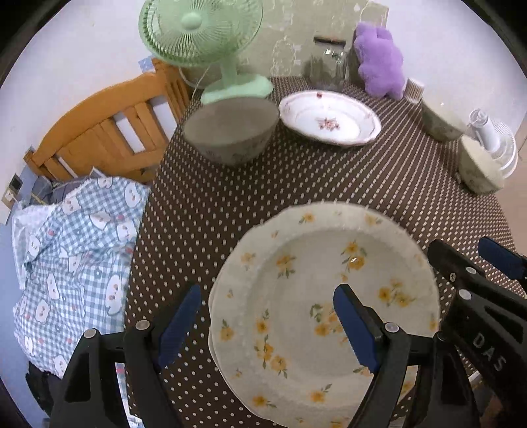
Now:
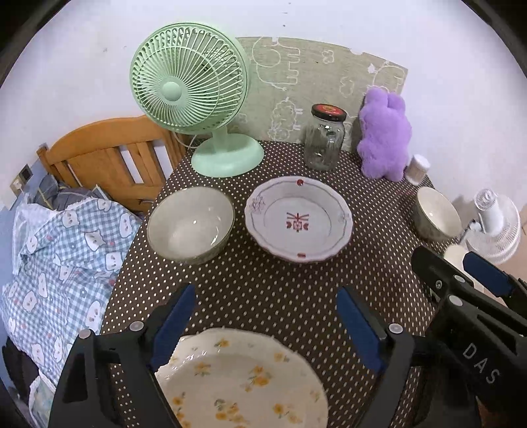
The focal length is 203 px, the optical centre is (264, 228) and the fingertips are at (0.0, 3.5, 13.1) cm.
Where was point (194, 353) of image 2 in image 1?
[276, 240]
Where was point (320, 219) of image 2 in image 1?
[347, 121]
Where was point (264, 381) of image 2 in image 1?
[360, 262]
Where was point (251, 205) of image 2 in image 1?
[282, 111]
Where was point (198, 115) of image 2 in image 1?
[217, 40]
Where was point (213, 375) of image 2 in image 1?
[300, 271]
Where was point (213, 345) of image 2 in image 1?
[297, 222]
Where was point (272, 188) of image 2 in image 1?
[296, 100]
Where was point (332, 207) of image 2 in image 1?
[356, 111]
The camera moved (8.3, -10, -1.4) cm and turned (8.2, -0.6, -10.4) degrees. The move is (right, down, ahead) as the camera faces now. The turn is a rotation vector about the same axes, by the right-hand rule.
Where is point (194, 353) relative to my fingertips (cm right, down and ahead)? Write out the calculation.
Match in image 1: (276, 240)
Lens distortion: too large to triangulate
Depth by eye ≈ 17.9 cm
Right of the camera ≈ -7.6 cm
Down from the camera ≈ 13.5 cm
From the fingertips = (right, down, depth) − fingertips = (-7.6, 13.5, 17.9) − (0.0, 3.5, 13.1) = (-7.6, 10.0, 4.8) cm
Between the fingers? no
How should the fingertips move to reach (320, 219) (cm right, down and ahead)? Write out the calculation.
Match in image 1: (347, 121)
Lens distortion: too large to triangulate
Depth by eye ≈ 33.8 cm
Right of the camera ≈ 9.5 cm
Down from the camera ≈ -1.6 cm
From the fingertips = (right, down, depth) − fingertips = (9.5, -1.6, 33.8) − (0.0, 3.5, 13.1) = (9.5, -5.1, 20.7) cm
Between the fingers? no
